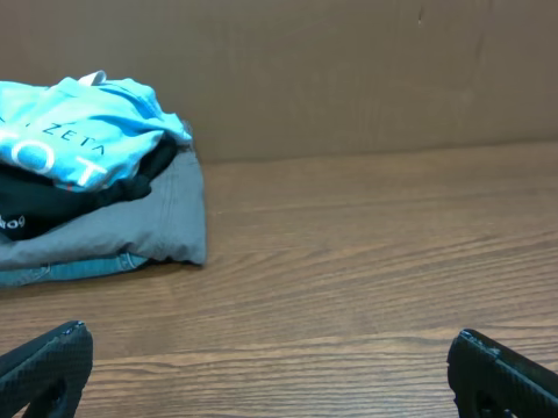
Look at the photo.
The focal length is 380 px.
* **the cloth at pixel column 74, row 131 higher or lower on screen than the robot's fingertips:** Higher.
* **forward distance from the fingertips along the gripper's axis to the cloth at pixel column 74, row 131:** 29.1cm.
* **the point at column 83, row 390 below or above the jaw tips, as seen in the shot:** Below.
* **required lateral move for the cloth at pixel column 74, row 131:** Left.
